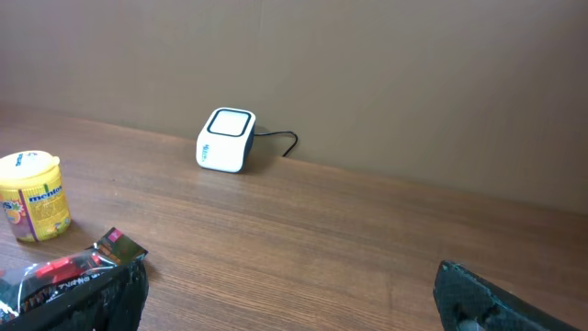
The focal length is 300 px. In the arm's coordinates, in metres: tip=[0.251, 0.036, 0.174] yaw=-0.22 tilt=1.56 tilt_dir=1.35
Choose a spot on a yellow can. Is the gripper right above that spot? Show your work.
Yellow can: at (33, 199)
Going straight down, the gripper lands: below the image
Offset right in the image ≈ -0.267 m
Offset up in the image ≈ 0.200 m
Image right, in the arm's axes = (cos(yaw), sin(yaw)) = (cos(-0.22), sin(-0.22)) = (0.976, -0.218)
Image up, in the arm's axes = (-sin(yaw), cos(yaw)) = (0.218, 0.976)
Move = offset right · image right + offset up · image up = -0.267 · (0.976, -0.218) + 0.200 · (0.218, 0.976) = (-0.217, 0.253) m
Target = tip + move = (0.251, 0.036) + (-0.217, 0.253) = (0.034, 0.289) m
Distance to move = √((-0.217)² + 0.253²) = 0.333 m
Lined up (within 0.02 m)? 0.333 ≥ 0.02, so no
